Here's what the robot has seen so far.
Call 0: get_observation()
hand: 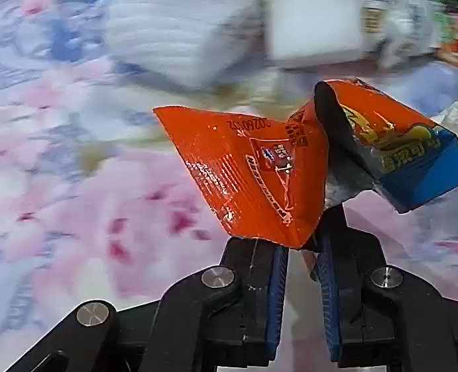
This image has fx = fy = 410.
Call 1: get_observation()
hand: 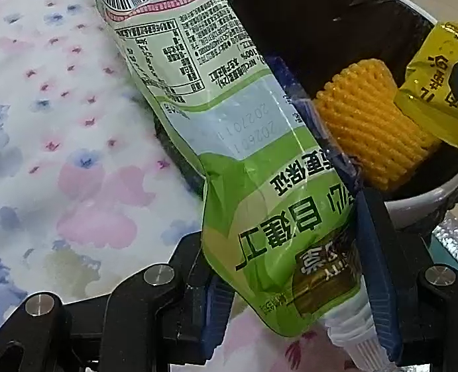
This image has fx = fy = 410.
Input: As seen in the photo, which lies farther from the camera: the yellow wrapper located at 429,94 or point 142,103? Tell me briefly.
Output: Point 142,103, by depth.
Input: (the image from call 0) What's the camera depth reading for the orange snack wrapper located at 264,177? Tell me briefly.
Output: About 10.0 cm.
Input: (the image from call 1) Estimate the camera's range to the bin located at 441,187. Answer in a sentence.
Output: The camera is 17.6 cm from the bin located at 441,187.
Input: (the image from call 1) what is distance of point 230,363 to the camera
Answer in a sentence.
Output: That's 16.6 cm.
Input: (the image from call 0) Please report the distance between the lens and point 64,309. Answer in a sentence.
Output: That's 14.0 cm.
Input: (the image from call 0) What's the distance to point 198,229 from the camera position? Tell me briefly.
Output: Maybe 16.4 cm.
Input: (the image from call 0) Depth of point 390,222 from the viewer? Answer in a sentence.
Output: The camera is 16.8 cm from point 390,222.
